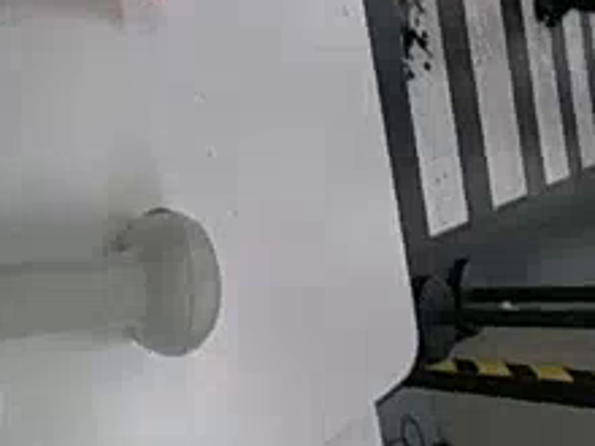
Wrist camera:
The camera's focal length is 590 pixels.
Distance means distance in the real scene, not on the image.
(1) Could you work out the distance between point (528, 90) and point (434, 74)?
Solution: ~1.31 m
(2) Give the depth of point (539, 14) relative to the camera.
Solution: ~3.90 m
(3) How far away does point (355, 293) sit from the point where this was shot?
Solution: ~0.48 m
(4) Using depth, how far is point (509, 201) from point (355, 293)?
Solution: ~2.88 m
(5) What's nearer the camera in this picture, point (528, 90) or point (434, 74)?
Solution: point (434, 74)
